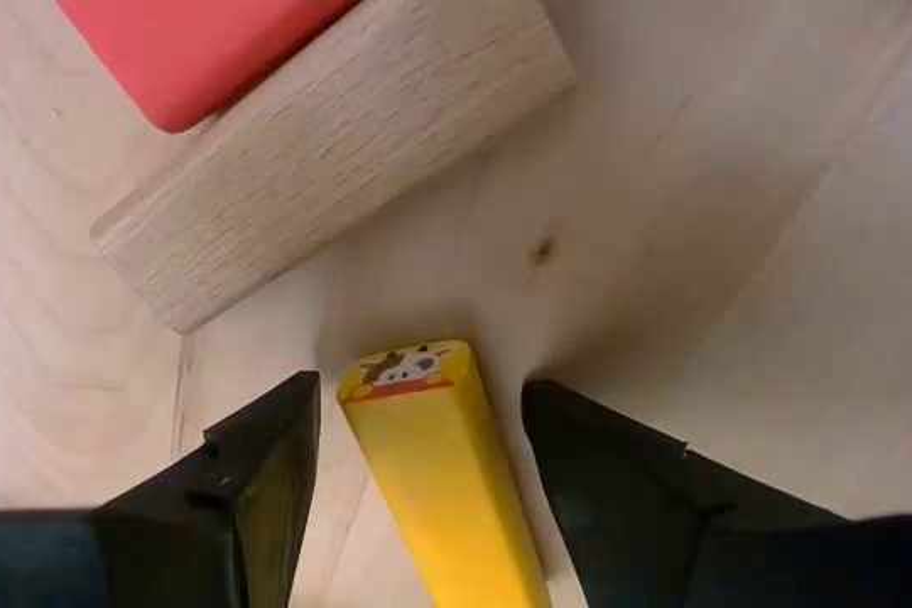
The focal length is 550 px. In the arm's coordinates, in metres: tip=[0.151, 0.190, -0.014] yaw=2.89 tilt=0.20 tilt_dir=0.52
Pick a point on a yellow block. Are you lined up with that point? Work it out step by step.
Yellow block: pixel (436, 465)
Where the gripper would land: (441, 405)
Gap right in the image ≈ 0.001 m
Gap up in the image ≈ 0.000 m
Image right, in the arm's axes = (cos(yaw), sin(yaw)) = (cos(2.89), sin(2.89)) = (-0.969, 0.249)
Image up, in the arm's axes = (-sin(yaw), cos(yaw)) = (-0.249, -0.969)
Move = gap right × image right + gap up × image up = 0.001 × (-0.969, 0.249) + 0.000 × (-0.249, -0.969) = (-0.001, 0.000) m
New position = tip + move = (0.151, 0.190) + (-0.001, 0.000) = (0.150, 0.190) m
Distance to move = √((-0.001)² + 0.000²) = 0.001 m
Lined up (within 0.02 m)? 0.001 < 0.02, so yes
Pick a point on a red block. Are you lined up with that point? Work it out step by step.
Red block: pixel (193, 49)
Where the gripper would land: (441, 405)
Gap right in the image ≈ -0.031 m
Gap up in the image ≈ 0.065 m
Image right, in the arm's axes = (cos(yaw), sin(yaw)) = (cos(2.89), sin(2.89)) = (-0.969, 0.249)
Image up, in the arm's axes = (-sin(yaw), cos(yaw)) = (-0.249, -0.969)
Move = gap right × image right + gap up × image up = -0.031 × (-0.969, 0.249) + 0.065 × (-0.249, -0.969) = (0.014, -0.071) m
New position = tip + move = (0.151, 0.190) + (0.014, -0.071) = (0.165, 0.119) m
Distance to move = √(0.014² + (-0.071)²) = 0.072 m
Lined up (within 0.02 m)? 0.072 ≥ 0.02, so no
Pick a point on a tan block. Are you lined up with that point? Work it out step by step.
Tan block: pixel (336, 152)
Where the gripper would land: (441, 405)
Gap right in the image ≈ -0.015 m
Gap up in the image ≈ 0.053 m
Image right, in the arm's axes = (cos(yaw), sin(yaw)) = (cos(2.89), sin(2.89)) = (-0.969, 0.249)
Image up, in the arm's axes = (-sin(yaw), cos(yaw)) = (-0.249, -0.969)
Move = gap right × image right + gap up × image up = -0.015 × (-0.969, 0.249) + 0.053 × (-0.249, -0.969) = (0.001, -0.055) m
New position = tip + move = (0.151, 0.190) + (0.001, -0.055) = (0.152, 0.135) m
Distance to move = √(0.001² + (-0.055)²) = 0.055 m
Lined up (within 0.02 m)? 0.055 ≥ 0.02, so no
